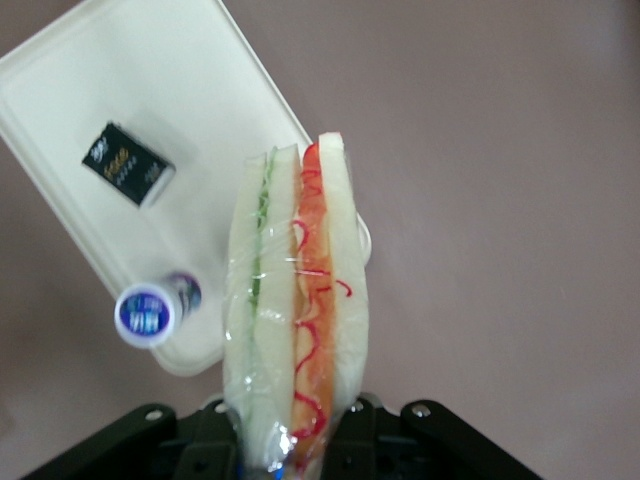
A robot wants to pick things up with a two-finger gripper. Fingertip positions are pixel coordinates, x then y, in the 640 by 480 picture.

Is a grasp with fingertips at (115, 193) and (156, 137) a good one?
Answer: Yes

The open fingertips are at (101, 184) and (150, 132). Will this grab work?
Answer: Yes

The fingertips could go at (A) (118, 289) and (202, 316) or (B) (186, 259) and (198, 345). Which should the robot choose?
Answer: A

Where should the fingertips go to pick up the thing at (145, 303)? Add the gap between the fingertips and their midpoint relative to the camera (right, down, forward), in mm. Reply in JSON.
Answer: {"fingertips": [[136, 273], [181, 339]], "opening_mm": 76, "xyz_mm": [-157, 63, 365]}

